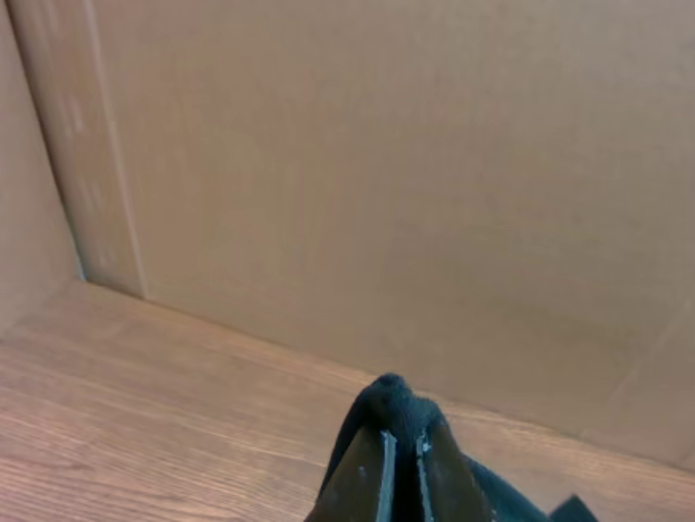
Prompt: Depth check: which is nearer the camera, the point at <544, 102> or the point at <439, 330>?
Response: The nearer one is the point at <544, 102>.

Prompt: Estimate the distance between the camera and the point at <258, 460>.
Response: The point at <258, 460> sits about 0.627 m away.

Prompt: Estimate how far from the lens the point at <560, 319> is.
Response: Its depth is about 0.592 m.

